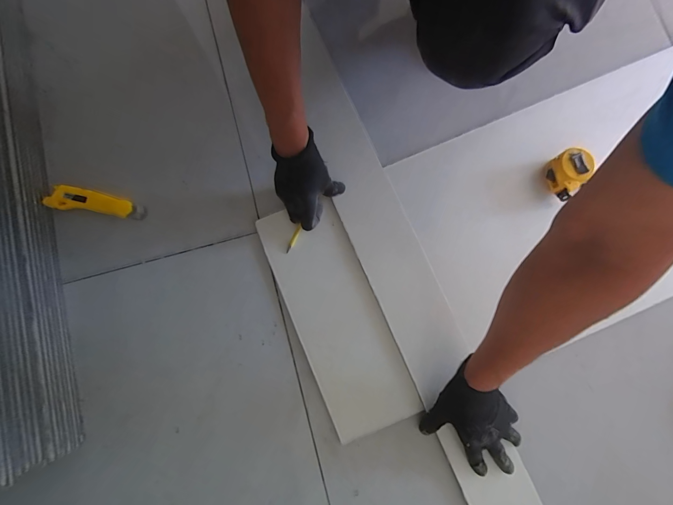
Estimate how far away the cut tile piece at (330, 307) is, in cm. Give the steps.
Edges: (283, 210), (373, 432)
True span across the view ≈ 37.8 cm
Span in pixels = √((373 − 283)² + (432 − 210)²) = 240 px
Focal length ≈ 310 px
Depth = focal length × true span ÷ span in pixels = 310 × 37.8 ÷ 240 = 48.8 cm
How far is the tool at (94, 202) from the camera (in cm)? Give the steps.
Edges: (44, 196), (146, 211)
True span across the view ≈ 16.7 cm
Span in pixels = √((146 − 44)² + (211 − 196)²) = 103 px
Depth = focal length × true span ÷ span in pixels = 310 × 16.7 ÷ 103 = 50.3 cm
